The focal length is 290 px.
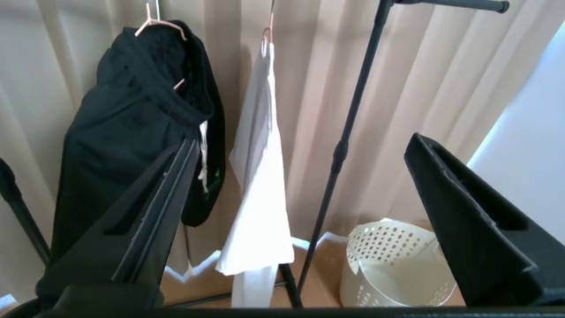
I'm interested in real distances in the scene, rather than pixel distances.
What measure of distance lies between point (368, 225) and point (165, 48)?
941mm

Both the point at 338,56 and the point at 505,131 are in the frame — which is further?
the point at 505,131

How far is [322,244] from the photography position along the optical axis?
1.422m

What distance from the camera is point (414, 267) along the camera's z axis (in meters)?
1.228

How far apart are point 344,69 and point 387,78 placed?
0.552 feet

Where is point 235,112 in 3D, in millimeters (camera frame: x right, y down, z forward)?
(-117, -128, 765)

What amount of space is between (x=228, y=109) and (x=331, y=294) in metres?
0.959

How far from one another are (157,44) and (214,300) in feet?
3.547

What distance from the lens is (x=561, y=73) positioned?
980 mm

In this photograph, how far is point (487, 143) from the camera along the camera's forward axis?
1229 millimetres

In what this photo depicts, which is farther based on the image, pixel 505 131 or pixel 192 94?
pixel 505 131

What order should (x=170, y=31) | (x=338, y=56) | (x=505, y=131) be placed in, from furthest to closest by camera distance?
(x=505, y=131), (x=338, y=56), (x=170, y=31)

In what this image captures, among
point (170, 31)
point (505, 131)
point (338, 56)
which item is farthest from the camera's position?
point (505, 131)

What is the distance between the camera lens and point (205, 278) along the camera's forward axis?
1.272 meters

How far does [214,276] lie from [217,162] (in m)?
0.797

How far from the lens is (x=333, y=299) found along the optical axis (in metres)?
1.244

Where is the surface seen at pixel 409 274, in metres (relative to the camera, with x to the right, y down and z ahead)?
(0.573, 0.500, 1.253)

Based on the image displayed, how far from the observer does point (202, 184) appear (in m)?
0.653

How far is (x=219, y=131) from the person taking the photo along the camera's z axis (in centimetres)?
65.5

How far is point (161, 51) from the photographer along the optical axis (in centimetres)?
49.9

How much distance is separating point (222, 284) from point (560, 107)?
1.467 meters

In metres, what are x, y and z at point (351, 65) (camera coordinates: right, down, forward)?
(0.204, -0.266, 0.801)
